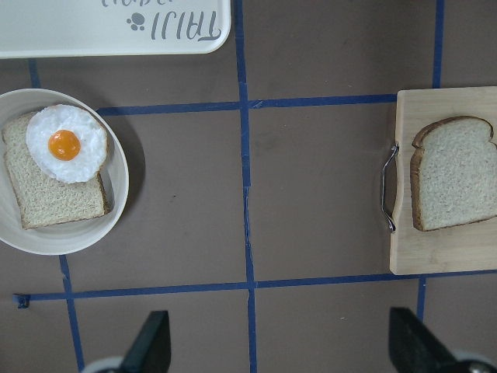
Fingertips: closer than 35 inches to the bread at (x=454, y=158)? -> yes
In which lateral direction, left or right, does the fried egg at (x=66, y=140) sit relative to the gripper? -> The answer is left.
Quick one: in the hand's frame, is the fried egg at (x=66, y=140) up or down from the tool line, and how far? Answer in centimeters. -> Move 8.2 centimeters up.
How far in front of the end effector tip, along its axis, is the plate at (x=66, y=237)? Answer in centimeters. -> Approx. 28.8 centimeters.
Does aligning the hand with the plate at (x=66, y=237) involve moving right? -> no
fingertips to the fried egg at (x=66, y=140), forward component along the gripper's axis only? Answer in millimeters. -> 259 millimeters more.
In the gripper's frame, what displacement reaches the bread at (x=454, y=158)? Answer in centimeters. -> It's 23.7 centimeters right, 6.0 centimeters up and 28.9 centimeters forward.
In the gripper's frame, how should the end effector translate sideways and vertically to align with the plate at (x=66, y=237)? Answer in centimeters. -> The alignment correction needed for the plate at (x=66, y=237) in gripper coordinates is 24.3 centimeters left and 3.8 centimeters down.
